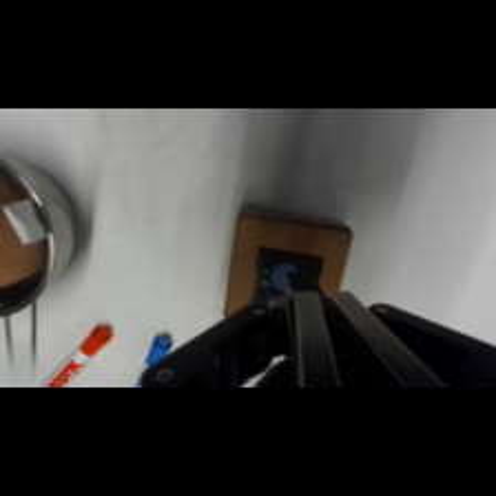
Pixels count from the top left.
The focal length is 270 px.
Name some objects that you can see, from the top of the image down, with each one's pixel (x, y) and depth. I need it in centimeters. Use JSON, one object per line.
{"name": "silver metal pot", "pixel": [56, 213], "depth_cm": 20.0}
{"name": "brown wooden block", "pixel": [288, 233], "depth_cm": 19.6}
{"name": "red marker", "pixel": [100, 335], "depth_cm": 25.0}
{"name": "blue marker", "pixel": [162, 344], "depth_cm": 25.2}

